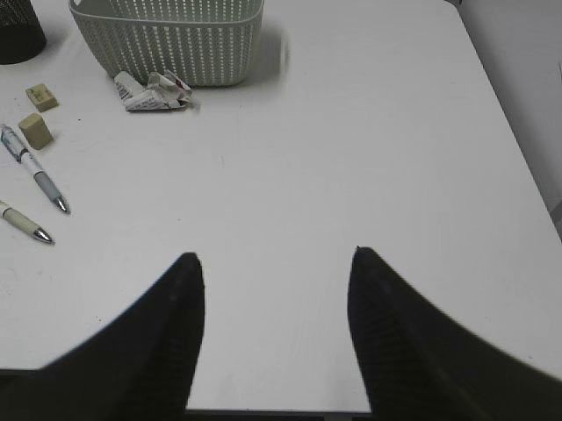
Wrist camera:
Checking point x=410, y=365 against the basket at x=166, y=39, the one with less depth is point x=410, y=365.
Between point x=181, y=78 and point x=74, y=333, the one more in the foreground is point x=74, y=333.
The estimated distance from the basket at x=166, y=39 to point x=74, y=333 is 30.3 centimeters.
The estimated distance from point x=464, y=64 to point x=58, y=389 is 60.9 centimeters.
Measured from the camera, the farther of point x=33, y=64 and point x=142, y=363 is point x=33, y=64.
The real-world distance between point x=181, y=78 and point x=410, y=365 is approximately 48.5 centimeters.
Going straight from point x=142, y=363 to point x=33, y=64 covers 57.8 centimeters.
